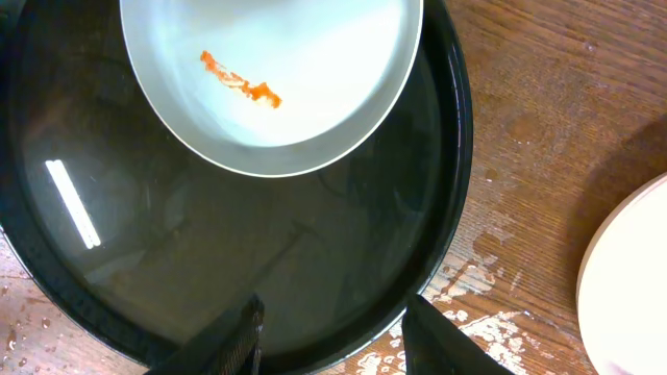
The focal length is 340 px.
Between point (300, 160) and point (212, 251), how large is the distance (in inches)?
4.12

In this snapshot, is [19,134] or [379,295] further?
[19,134]

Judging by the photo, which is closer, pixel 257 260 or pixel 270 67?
pixel 270 67

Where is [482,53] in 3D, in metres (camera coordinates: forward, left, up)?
(0.212, -0.095, 0.084)

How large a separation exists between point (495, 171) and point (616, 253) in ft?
0.296

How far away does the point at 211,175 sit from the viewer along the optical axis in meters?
0.251

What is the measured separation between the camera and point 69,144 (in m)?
0.265

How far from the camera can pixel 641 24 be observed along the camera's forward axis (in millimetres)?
197

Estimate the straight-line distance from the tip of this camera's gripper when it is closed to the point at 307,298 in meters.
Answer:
0.169

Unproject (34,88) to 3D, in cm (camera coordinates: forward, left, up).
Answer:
(26.1, 23.1, 7.7)

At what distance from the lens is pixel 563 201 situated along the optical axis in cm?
21.8

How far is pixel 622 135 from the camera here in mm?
207

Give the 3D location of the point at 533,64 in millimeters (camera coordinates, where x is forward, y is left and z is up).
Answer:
(208, -126, 76)

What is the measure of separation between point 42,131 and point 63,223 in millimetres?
76

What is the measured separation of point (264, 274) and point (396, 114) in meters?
0.153

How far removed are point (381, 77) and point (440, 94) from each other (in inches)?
1.50

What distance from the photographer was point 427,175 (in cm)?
22.7

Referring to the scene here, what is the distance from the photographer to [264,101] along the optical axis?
233mm

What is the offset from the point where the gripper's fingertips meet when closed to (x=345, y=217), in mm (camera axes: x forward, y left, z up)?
(146, -11, 13)

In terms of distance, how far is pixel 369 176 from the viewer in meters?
0.233

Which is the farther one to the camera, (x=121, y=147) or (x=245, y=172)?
(x=121, y=147)

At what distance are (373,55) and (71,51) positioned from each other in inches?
8.92

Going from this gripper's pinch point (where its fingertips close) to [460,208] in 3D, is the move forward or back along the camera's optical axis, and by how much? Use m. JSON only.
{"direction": "forward", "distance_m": 0.117}

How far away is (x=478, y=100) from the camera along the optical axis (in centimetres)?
21.6

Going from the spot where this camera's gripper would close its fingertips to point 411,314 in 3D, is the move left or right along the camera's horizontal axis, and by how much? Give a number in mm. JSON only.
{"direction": "right", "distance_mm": 21}
